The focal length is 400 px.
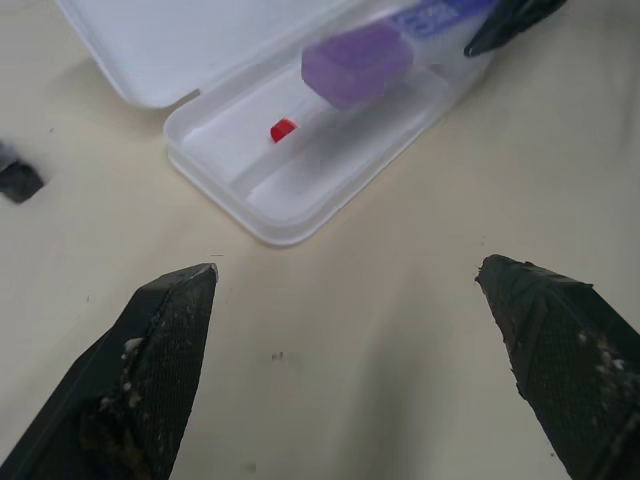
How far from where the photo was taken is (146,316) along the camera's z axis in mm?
68

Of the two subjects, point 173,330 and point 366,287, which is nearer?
point 173,330

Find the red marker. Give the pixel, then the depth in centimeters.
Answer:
(282,130), 22.0 centimeters

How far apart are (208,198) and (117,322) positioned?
14.2 centimetres

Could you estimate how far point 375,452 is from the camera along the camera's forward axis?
0.474 feet

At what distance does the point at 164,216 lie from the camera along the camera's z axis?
0.640ft

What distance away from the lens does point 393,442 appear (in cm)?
14.7

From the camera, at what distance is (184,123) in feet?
0.70

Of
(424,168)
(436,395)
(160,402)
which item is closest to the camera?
(160,402)

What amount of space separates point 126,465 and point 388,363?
11.8 cm

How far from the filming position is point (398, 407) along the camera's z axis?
0.504 feet

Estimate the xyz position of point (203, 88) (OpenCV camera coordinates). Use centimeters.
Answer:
(-6.2, -8.2, 20.9)

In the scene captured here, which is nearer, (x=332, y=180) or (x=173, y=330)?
(x=173, y=330)

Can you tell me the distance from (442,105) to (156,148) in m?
0.17

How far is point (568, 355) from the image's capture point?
0.227ft

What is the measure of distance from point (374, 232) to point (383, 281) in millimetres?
28

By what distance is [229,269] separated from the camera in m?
0.18

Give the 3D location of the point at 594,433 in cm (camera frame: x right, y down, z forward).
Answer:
(4.5, 3.1, 6.4)
